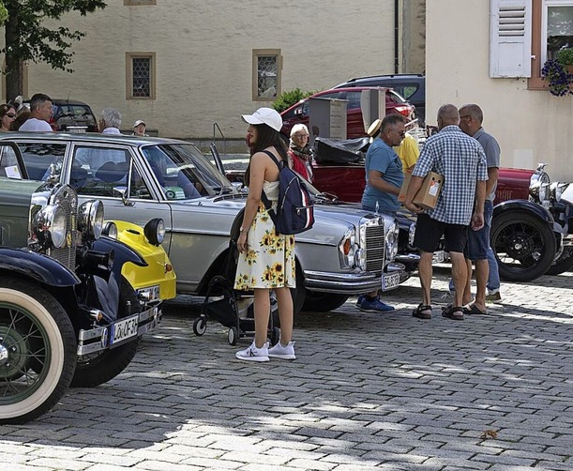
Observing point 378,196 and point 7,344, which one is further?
point 378,196

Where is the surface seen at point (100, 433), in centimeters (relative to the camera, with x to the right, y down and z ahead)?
(-98, 104, 622)

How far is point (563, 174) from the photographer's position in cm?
1855

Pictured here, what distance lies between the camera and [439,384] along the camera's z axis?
307 inches

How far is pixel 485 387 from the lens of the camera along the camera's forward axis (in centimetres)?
775

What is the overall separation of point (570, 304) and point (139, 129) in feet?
28.2

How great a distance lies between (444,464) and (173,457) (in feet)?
4.29

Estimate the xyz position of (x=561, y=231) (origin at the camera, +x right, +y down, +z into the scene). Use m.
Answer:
(3.22, -0.05, 13.87)

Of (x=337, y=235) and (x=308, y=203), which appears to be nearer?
(x=308, y=203)

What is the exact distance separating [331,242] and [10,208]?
3547 mm

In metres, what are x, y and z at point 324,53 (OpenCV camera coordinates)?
(1.27, -6.05, 39.24)

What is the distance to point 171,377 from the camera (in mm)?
7836

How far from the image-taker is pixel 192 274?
33.1 ft

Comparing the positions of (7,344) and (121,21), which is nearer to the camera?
(7,344)

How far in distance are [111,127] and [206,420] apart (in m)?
7.94

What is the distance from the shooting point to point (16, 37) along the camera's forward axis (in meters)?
33.9

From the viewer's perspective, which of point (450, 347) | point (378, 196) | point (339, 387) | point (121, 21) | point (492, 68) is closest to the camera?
point (339, 387)

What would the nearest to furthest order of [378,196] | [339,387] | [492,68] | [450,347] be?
[339,387], [450,347], [378,196], [492,68]

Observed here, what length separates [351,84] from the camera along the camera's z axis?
2590 centimetres

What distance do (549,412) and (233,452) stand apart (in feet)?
6.91

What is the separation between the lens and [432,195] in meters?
10.3

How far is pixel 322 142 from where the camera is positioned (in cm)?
1426

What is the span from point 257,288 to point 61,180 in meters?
2.69
